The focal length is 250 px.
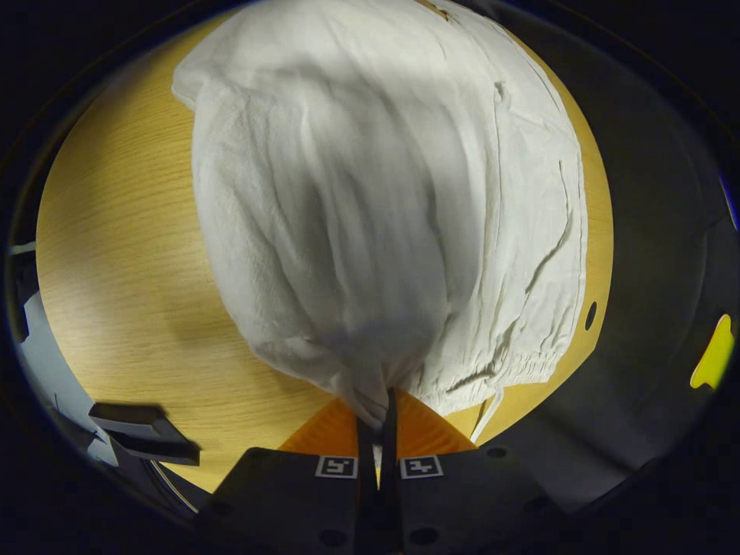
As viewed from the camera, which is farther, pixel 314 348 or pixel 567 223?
pixel 567 223

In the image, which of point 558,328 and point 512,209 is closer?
point 512,209

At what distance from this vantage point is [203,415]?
0.107 meters

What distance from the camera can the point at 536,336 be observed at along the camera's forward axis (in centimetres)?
18.3

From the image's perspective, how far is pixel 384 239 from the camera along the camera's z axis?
11.8 cm

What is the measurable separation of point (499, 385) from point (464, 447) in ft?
0.475

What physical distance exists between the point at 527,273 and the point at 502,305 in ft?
0.130

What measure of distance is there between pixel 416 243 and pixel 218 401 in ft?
0.510

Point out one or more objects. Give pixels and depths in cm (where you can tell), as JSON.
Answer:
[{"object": "gathered waist", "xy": [496, 371], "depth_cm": 16.5}, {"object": "trousers", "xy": [373, 193], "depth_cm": 11.1}, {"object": "bench", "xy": [126, 253]}]

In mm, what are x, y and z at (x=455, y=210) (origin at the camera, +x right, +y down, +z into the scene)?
(48, -43, 129)

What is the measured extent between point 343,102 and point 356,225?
77 mm

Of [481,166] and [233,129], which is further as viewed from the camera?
[481,166]

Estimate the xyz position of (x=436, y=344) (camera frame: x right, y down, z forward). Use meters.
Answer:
(0.040, 0.046, 0.139)

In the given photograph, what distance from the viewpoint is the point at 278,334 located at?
107mm

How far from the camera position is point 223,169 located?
0.085 m

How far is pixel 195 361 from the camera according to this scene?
10.2cm

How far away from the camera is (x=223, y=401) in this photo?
4.37 inches

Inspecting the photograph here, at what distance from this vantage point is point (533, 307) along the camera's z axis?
175 millimetres
